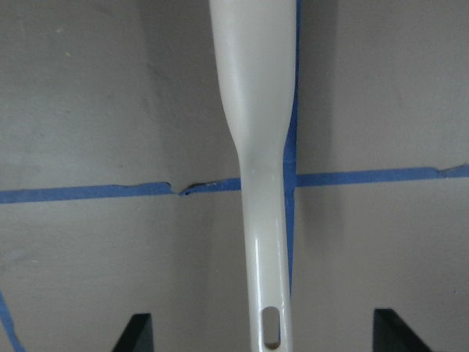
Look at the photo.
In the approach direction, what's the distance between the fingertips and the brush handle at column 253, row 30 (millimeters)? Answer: about 24 mm
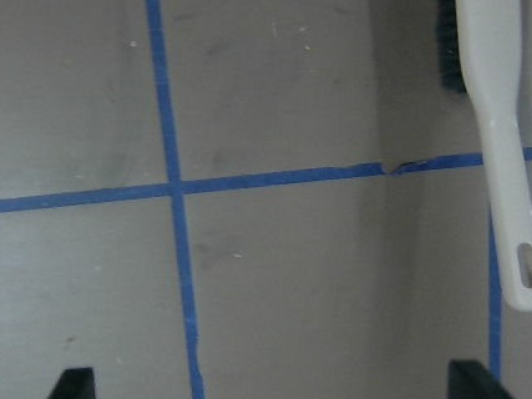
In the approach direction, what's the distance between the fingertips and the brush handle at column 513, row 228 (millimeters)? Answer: about 199 mm
